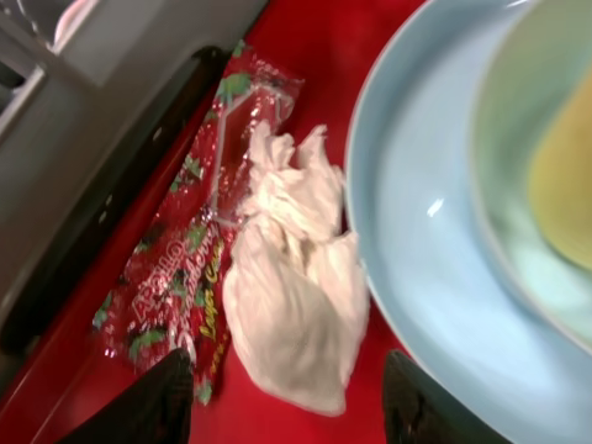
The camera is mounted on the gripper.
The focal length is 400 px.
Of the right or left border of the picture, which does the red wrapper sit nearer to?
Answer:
left
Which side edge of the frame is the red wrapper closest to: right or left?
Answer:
left
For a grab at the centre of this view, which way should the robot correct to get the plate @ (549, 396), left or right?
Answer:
right
